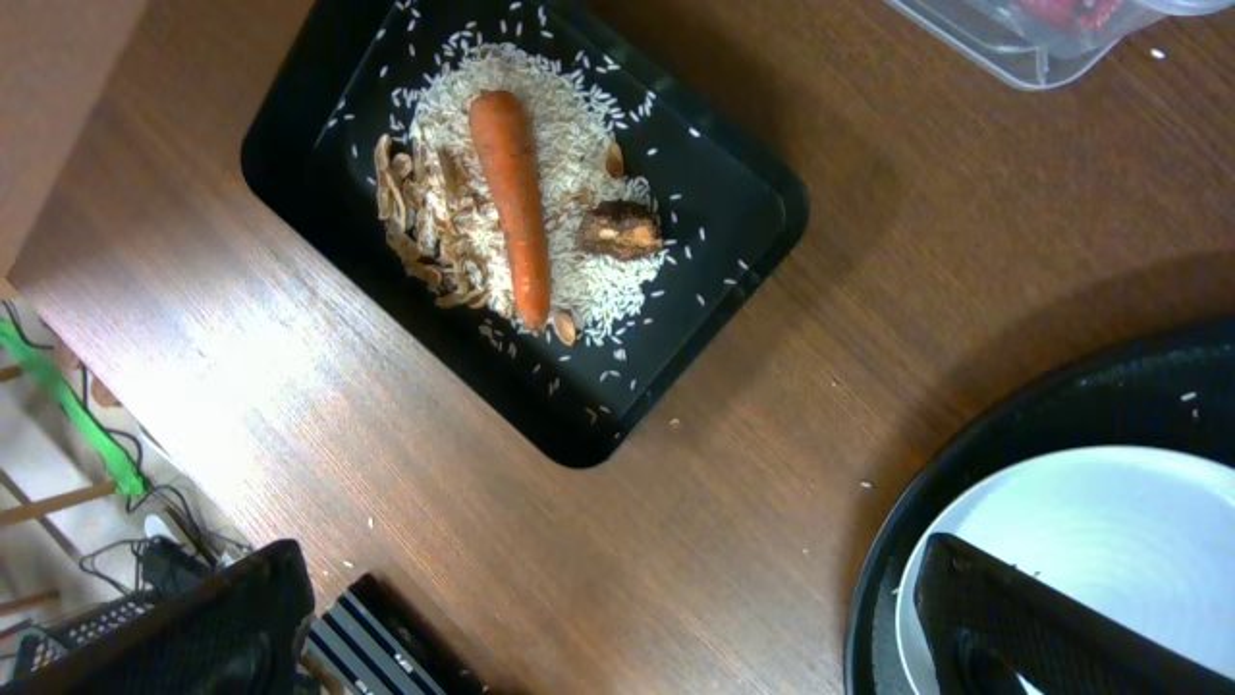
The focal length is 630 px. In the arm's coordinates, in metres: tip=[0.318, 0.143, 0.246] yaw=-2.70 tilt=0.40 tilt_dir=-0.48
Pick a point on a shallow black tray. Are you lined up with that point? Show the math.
Shallow black tray: pixel (323, 116)
Where the gripper would land: (733, 349)
Offset right in the image ≈ -0.246 m
Offset up in the image ≈ 0.131 m
Image right, in the arm's axes = (cos(yaw), sin(yaw)) = (cos(-2.70), sin(-2.70)) = (-0.904, -0.427)
Image up, in the arm's axes = (-sin(yaw), cos(yaw)) = (0.427, -0.904)
Move = offset right × image right + offset up × image up = -0.246 × (-0.904, -0.427) + 0.131 × (0.427, -0.904) = (0.278, -0.013) m
Goal = tip + move = (0.318, 0.143) + (0.278, -0.013) = (0.596, 0.130) m
Length of the move = √(0.278² + (-0.013)²) = 0.278 m
Lined up (within 0.02 m)? 0.278 ≥ 0.02, so no
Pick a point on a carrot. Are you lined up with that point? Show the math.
Carrot: pixel (498, 122)
Where the gripper would land: (733, 349)
Offset right in the image ≈ -0.120 m
Offset up in the image ≈ 0.116 m
Image right, in the arm's axes = (cos(yaw), sin(yaw)) = (cos(-2.70), sin(-2.70)) = (-0.904, -0.427)
Image up, in the arm's axes = (-sin(yaw), cos(yaw)) = (0.427, -0.904)
Move = offset right × image right + offset up × image up = -0.120 × (-0.904, -0.427) + 0.116 × (0.427, -0.904) = (0.158, -0.054) m
Goal = tip + move = (0.318, 0.143) + (0.158, -0.054) = (0.476, 0.089) m
Length of the move = √(0.158² + (-0.054)²) = 0.167 m
Lined up (within 0.02 m)? 0.167 ≥ 0.02, so no
